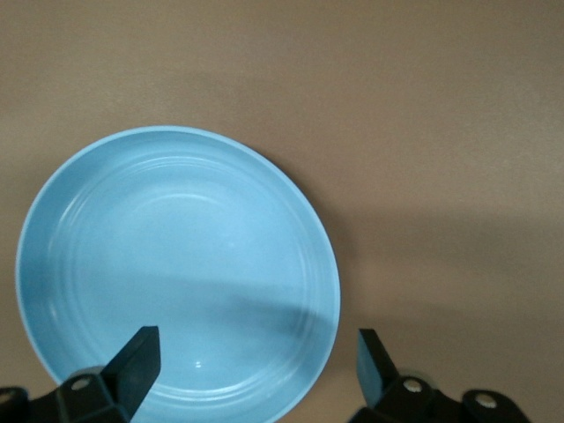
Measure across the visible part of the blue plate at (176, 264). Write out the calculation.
Physical span ≈ 19.5 cm
Opposite edges: (16, 274), (337, 274)
Span in the image = 337 - 16 = 321 px
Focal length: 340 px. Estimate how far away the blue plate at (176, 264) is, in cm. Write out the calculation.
Depth = focal length * physical span / span in the image = 340 * 19.5 / 321 = 20.7 cm
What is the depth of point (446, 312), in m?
0.214
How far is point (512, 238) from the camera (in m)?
0.205
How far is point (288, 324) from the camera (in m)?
0.215
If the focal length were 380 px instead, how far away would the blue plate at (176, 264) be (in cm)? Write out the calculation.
Depth = focal length * physical span / span in the image = 380 * 19.5 / 321 = 23.1 cm
